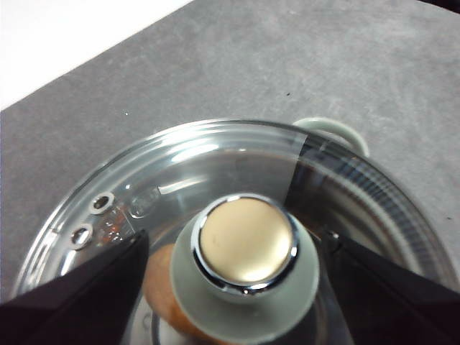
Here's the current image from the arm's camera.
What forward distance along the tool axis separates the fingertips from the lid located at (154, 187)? 9.7 centimetres
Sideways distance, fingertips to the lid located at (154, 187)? left: 5.7 centimetres
